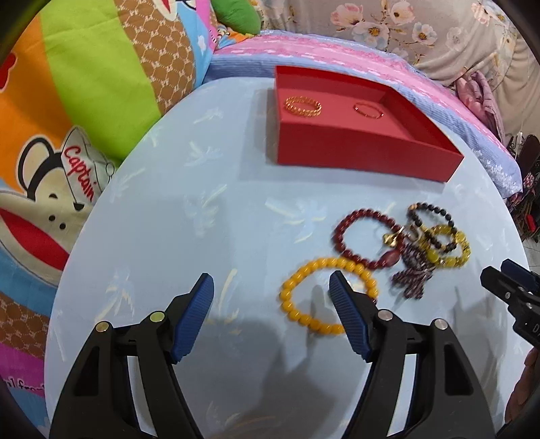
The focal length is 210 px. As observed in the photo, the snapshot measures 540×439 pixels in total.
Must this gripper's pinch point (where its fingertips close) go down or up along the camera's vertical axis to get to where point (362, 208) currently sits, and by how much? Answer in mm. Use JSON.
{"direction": "up", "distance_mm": 45}

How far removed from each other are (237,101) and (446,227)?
339 mm

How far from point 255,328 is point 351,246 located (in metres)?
0.095

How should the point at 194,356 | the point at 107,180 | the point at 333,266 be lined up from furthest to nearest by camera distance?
the point at 107,180
the point at 333,266
the point at 194,356

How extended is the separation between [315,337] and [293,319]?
0.064 ft

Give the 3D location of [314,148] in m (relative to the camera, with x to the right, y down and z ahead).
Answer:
(0.041, -0.066, 0.183)

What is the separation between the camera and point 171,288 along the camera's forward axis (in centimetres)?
12.9

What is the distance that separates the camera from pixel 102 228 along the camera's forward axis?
0.493 feet

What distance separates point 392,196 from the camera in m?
0.189

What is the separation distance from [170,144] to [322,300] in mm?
234

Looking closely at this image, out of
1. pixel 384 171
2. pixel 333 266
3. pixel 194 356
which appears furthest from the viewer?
pixel 384 171

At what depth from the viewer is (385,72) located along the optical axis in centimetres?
48.0

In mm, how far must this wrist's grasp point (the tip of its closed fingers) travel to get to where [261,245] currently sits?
28

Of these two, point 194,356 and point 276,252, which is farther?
point 276,252

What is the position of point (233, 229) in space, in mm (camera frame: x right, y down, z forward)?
(-28, 8, 159)

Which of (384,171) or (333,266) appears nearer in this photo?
(333,266)

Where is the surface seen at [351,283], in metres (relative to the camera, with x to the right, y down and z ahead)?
(0.059, 0.046, 0.137)

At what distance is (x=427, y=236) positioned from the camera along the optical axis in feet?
0.494

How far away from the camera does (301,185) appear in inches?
7.43

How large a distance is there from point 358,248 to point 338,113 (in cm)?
23.5

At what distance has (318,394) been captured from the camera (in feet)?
0.303

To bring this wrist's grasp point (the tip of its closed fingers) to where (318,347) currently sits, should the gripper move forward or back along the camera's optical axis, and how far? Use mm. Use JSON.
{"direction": "back", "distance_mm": 19}

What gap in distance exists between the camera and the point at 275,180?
190 millimetres

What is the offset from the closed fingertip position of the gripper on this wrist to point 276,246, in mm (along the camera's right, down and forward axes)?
(5, -15, 22)

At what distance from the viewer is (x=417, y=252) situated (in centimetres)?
14.6

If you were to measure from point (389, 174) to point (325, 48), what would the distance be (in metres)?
0.729

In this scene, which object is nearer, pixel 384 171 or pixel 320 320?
pixel 320 320
